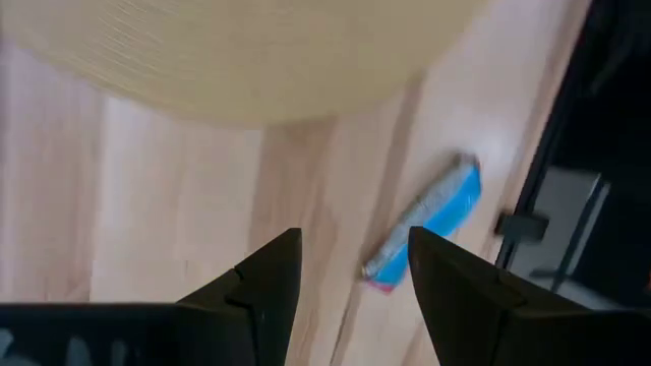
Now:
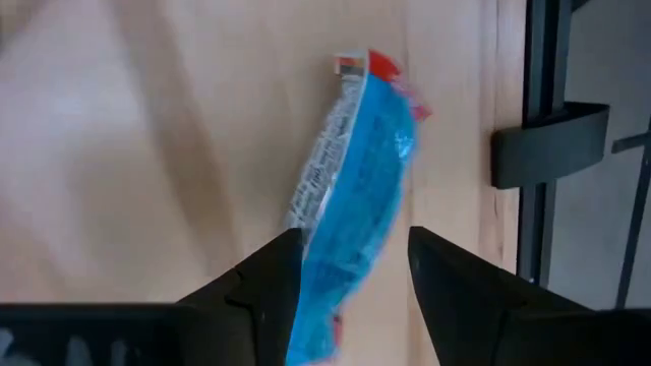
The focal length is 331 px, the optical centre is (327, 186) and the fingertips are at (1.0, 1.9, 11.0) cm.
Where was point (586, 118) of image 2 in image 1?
[537, 221]
